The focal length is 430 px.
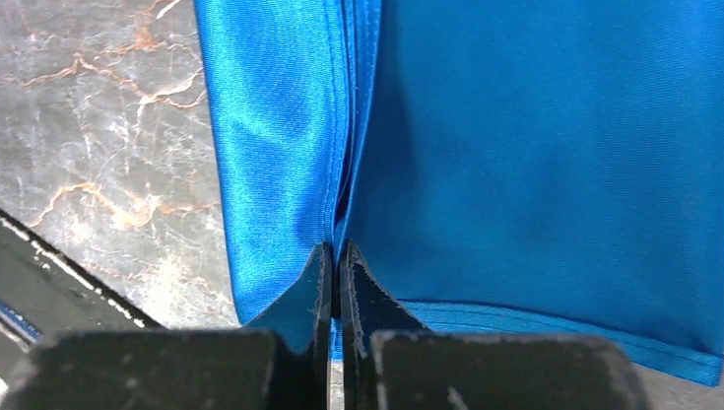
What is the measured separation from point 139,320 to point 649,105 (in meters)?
0.249

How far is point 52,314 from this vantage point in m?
0.253

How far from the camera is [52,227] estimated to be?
239mm

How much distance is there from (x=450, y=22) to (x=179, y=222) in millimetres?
152

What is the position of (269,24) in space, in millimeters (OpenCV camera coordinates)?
(-35, -68, 158)

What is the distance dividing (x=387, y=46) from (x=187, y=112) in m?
0.099

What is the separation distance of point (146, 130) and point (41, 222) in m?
0.104

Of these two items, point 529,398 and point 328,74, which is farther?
point 328,74

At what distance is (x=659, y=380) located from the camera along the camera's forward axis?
148mm

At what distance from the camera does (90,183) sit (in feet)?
0.728

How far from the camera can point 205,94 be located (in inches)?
7.36

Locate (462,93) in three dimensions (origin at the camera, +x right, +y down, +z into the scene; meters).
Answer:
(0.034, -0.038, 0.147)

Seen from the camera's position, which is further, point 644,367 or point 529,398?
point 644,367

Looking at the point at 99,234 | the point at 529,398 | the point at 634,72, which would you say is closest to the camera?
the point at 529,398

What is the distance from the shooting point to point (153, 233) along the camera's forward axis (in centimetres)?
21.3

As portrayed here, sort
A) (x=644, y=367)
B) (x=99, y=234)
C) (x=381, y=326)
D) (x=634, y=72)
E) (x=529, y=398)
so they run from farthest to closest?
(x=99, y=234), (x=644, y=367), (x=634, y=72), (x=381, y=326), (x=529, y=398)

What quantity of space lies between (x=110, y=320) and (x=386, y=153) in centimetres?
19.1

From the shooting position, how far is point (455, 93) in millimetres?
148

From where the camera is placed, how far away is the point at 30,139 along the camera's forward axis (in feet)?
0.761

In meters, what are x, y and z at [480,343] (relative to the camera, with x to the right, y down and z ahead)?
(0.009, 0.011, 0.034)

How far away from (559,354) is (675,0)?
0.437 ft

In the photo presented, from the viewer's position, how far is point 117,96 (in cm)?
20.4

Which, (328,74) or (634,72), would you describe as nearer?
(634,72)
